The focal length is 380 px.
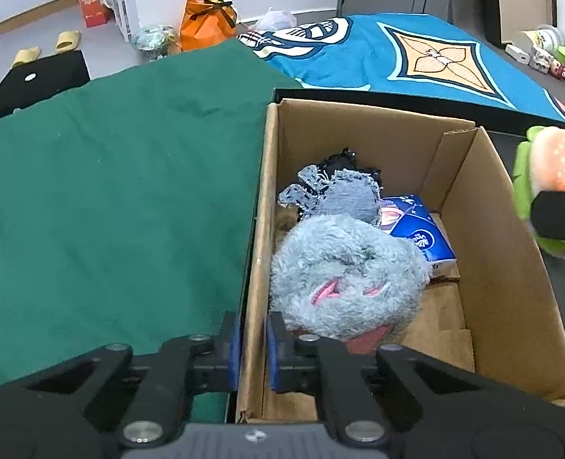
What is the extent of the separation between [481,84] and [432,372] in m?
0.503

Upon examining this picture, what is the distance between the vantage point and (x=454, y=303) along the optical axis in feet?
0.806

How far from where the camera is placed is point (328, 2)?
4.839ft

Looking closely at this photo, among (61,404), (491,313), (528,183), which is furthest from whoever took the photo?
(491,313)

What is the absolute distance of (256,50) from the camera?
1.565 feet

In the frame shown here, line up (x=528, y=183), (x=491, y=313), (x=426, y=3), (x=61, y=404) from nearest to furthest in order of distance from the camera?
(x=61, y=404) → (x=528, y=183) → (x=491, y=313) → (x=426, y=3)

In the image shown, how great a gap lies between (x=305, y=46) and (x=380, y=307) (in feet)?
1.373

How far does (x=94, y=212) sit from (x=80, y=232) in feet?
0.075

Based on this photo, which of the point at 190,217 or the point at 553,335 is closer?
the point at 553,335

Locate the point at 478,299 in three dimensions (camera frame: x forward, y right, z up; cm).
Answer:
(22.3, 13.0, -4.6)

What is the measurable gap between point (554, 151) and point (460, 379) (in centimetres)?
10.0

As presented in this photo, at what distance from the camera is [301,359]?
99mm

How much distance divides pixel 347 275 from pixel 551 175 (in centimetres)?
11.0

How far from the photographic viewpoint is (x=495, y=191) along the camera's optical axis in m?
0.213

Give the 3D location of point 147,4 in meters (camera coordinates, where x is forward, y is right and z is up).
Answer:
(1.118, -0.466, 0.810)

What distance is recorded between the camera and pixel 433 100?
36.3 centimetres

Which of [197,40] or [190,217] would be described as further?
[197,40]

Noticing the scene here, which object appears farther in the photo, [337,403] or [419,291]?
[419,291]

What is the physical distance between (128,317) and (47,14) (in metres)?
2.433

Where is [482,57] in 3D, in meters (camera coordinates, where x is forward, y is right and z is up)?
(0.495, 0.323, 0.271)

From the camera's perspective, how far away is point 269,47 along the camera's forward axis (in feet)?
1.541

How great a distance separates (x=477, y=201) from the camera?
23.5 cm

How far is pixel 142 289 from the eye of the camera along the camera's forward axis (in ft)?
0.858
